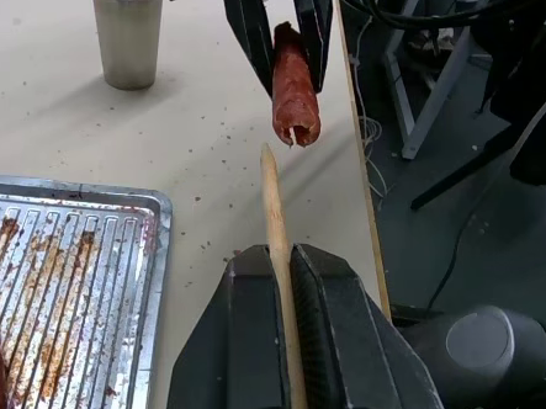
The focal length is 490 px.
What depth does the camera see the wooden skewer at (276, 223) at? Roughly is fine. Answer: 12 cm
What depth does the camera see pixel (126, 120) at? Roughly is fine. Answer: 40 cm
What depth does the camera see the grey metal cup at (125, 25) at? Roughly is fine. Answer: 39 cm
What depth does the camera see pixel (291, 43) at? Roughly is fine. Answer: 21 cm
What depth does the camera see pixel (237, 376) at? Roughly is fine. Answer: 6 cm
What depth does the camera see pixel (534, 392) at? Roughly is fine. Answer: 39 cm
